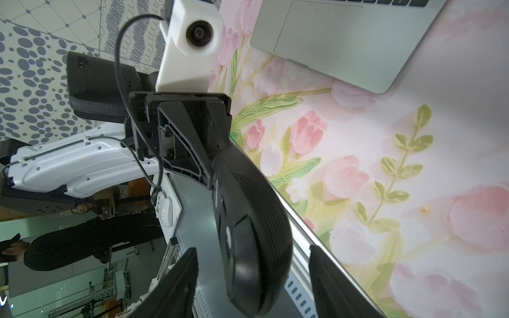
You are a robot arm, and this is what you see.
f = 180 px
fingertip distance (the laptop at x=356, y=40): 0.30 metres
